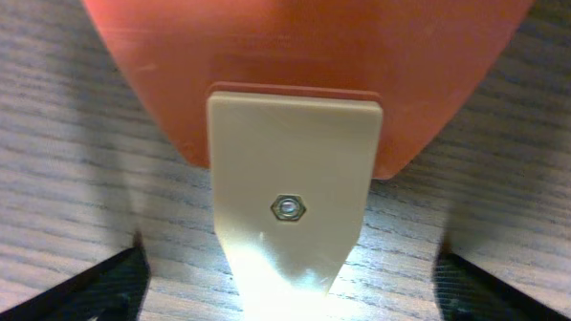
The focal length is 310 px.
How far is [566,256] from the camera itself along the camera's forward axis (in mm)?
91

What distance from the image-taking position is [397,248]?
9.1cm

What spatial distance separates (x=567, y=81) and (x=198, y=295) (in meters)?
0.118

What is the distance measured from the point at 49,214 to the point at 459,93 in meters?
0.112

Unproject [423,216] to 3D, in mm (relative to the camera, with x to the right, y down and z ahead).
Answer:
(39, 16, 87)

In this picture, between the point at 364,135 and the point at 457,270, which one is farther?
the point at 457,270

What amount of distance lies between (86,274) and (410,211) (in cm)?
8.4

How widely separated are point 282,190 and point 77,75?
56mm

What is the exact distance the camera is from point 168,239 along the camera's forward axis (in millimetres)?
93

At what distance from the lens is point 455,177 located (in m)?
0.081

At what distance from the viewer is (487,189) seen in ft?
0.271

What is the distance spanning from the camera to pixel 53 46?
2.82 inches

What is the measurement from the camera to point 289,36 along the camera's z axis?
2.29 inches

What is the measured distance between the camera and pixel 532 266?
9.2cm

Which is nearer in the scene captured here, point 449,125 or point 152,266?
point 449,125

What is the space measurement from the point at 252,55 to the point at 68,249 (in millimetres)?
85

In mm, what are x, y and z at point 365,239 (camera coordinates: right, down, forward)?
(24, 23, 91)

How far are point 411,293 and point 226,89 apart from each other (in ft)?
0.282

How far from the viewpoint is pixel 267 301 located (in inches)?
3.15

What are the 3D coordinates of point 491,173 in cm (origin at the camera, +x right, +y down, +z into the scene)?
(5.5, 0.3, 8.0)

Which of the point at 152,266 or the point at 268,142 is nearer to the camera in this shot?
the point at 268,142
